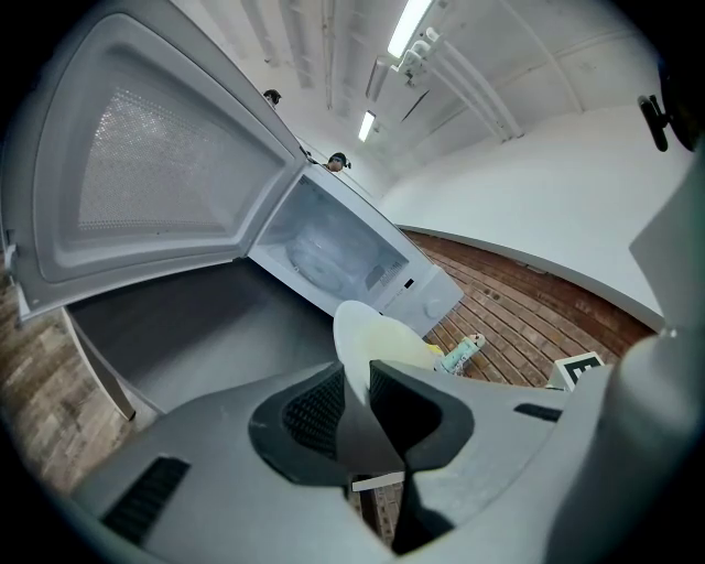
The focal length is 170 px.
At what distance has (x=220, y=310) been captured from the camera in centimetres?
19.6

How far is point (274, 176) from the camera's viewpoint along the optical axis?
0.23 metres

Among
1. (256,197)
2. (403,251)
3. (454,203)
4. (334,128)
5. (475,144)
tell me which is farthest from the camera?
(334,128)

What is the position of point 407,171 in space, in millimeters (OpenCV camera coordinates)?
(1365, -2776, 3704)

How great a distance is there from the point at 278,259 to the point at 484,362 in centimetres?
89.9

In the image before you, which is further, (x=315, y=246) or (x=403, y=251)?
(x=315, y=246)

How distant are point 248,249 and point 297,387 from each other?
32.5 centimetres

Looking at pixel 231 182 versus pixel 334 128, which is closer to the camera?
pixel 231 182

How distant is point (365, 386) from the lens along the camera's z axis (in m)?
0.10

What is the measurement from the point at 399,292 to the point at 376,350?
237 mm

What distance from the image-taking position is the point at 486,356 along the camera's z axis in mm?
602

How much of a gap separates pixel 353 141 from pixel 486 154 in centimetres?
371.0

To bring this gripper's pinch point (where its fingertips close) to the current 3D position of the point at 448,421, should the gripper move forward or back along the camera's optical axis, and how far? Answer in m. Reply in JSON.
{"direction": "back", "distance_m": 0.066}

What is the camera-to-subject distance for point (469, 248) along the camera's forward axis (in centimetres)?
105.4

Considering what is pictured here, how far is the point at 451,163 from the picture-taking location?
6.173ft

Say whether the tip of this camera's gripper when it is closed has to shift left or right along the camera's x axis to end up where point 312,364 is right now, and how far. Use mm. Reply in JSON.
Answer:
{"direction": "left", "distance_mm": 73}

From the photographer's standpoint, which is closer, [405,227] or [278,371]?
[278,371]

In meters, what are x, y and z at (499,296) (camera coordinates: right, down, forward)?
(0.759, 0.089, 0.701)

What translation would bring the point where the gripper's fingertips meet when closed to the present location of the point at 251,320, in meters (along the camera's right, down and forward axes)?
(-0.163, 0.008, 0.117)

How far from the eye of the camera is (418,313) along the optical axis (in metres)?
0.34

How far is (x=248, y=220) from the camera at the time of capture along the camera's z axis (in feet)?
0.83

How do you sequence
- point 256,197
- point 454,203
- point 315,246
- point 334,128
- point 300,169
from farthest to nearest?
1. point 334,128
2. point 454,203
3. point 315,246
4. point 300,169
5. point 256,197

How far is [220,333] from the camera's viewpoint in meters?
0.17

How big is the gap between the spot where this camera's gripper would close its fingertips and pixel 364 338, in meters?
0.03

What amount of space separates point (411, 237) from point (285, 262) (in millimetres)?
1841

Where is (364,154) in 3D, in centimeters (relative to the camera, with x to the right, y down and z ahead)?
(28.5, -337.9, 386.9)

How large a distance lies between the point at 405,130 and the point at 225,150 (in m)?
3.64
